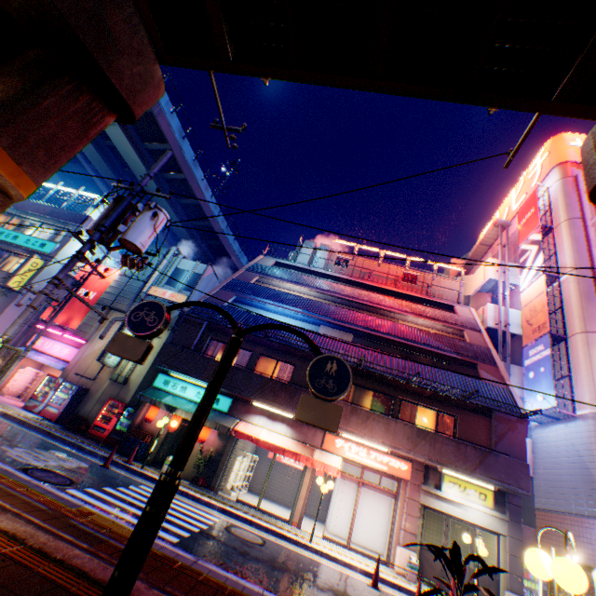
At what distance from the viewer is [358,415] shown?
1373cm

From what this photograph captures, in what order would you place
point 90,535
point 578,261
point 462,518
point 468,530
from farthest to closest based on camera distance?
point 578,261 → point 468,530 → point 462,518 → point 90,535

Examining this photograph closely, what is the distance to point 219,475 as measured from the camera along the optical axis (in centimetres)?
1393

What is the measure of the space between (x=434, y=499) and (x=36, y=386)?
25.1 metres

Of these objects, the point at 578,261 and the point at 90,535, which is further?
the point at 578,261

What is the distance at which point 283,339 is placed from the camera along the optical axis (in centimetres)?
1596

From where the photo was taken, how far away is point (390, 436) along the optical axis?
43.5 feet

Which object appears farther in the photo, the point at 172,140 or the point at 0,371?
the point at 172,140

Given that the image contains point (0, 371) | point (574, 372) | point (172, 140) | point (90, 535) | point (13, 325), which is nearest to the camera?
point (90, 535)

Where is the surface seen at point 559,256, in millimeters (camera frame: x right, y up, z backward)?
(17764, 2818, -20266)

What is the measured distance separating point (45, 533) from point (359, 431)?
37.9 ft

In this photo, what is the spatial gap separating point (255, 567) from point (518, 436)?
1232 cm

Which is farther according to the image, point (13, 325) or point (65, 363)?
point (65, 363)

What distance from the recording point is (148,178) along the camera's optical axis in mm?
10016

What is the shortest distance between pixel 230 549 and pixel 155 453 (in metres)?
8.94

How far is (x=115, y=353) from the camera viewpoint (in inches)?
152

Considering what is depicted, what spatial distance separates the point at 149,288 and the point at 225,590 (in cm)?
1914

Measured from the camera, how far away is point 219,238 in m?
40.7

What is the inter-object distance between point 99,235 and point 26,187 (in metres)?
2.95

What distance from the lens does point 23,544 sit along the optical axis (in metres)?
3.73

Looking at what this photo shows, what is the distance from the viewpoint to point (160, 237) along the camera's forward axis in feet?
139

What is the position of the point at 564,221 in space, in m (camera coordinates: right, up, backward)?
(18.77, 5.41, -20.97)

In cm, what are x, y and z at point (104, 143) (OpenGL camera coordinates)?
(-2085, 1663, -3216)
